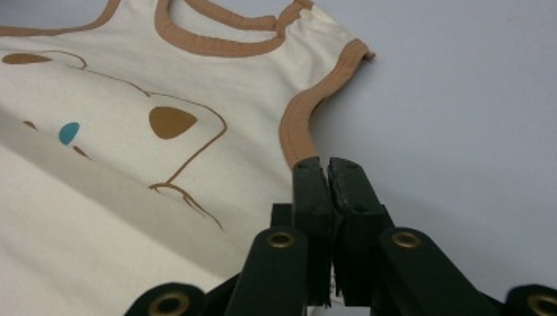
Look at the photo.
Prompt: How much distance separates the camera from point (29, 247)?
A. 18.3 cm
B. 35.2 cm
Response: A.

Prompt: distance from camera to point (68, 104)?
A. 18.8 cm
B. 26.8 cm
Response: A.

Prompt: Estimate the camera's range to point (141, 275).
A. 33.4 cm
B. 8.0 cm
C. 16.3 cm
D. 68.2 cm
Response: C.

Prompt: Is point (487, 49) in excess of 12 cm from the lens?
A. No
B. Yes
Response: B.

